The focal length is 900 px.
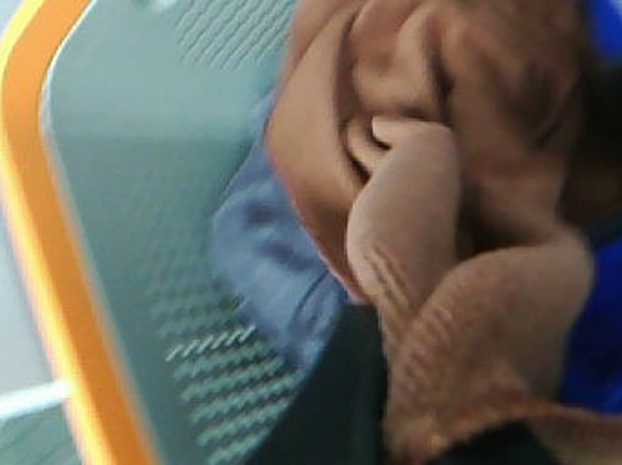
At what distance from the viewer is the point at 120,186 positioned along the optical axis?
43.6cm

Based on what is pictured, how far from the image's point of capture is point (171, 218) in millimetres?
449

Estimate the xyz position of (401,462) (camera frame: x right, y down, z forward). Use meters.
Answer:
(0.009, 0.022, 0.088)

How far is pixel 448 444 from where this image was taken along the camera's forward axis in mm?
85

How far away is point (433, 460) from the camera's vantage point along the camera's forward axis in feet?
0.272

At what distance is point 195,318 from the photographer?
428 mm

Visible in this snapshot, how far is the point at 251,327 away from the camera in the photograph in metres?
0.442

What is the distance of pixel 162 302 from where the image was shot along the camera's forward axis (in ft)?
1.374

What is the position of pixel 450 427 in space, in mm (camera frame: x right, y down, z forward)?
(13, 18, 87)

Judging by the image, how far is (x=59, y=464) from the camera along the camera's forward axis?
1.813 metres
